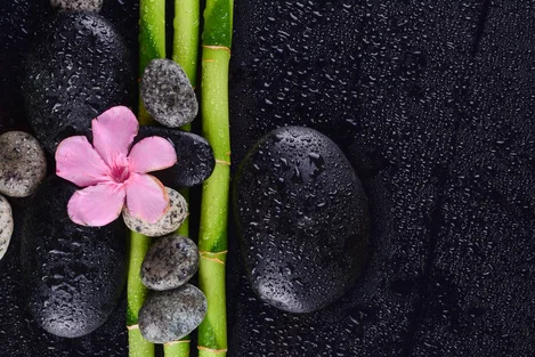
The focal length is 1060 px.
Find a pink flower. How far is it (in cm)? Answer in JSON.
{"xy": [114, 170], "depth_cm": 39.7}
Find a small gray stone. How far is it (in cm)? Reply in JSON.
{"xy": [168, 94], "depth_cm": 40.1}
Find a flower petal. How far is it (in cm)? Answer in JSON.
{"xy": [114, 135], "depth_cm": 39.7}
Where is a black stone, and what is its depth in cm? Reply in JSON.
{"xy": [300, 220], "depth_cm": 41.6}
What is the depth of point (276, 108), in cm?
43.4
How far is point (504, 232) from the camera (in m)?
0.436
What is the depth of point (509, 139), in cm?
43.5
